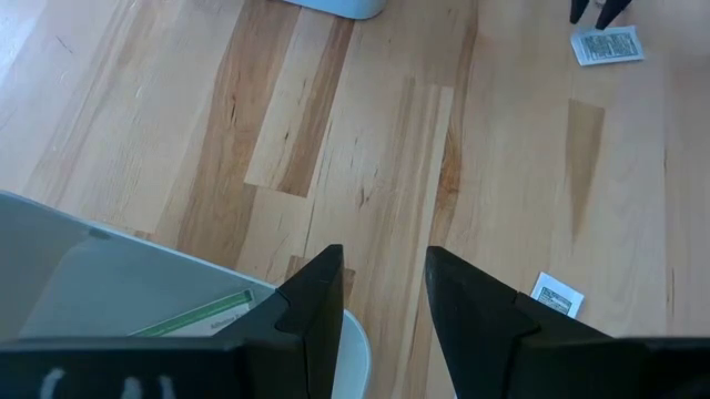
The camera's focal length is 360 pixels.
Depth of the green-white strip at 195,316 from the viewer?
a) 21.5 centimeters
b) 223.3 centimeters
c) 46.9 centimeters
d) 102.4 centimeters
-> a)
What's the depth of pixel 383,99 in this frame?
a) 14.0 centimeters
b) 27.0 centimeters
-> b)
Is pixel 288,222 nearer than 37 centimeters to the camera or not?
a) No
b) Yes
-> b)
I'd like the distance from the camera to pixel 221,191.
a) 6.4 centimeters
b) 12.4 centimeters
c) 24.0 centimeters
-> c)
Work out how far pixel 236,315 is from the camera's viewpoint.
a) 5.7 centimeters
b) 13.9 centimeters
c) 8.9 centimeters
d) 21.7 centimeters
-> d)
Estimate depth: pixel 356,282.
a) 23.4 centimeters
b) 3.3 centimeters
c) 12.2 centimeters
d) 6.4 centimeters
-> a)
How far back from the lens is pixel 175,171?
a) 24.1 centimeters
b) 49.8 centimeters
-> a)
